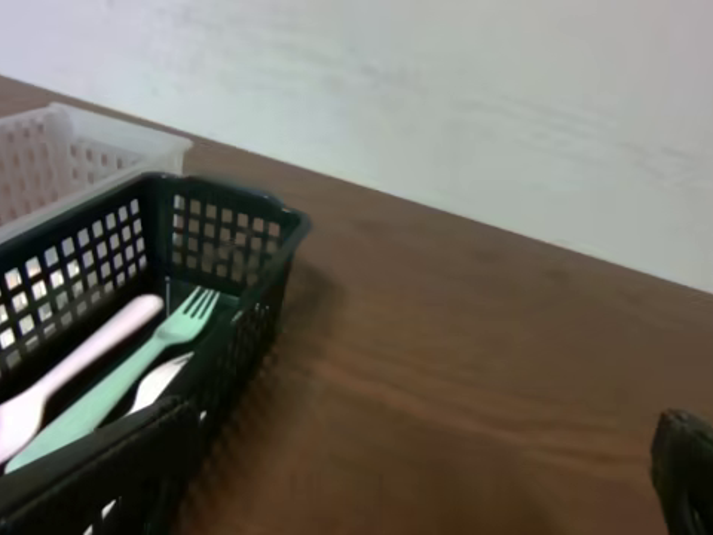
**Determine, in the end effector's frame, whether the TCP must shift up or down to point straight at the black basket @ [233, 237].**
Down.

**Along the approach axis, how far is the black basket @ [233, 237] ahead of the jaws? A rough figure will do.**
Around 25 centimeters.

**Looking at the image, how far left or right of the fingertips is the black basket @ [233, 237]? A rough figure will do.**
Left 14 centimeters.

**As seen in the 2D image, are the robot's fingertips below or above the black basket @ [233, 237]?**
Below.

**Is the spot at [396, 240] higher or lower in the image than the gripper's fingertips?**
Higher.

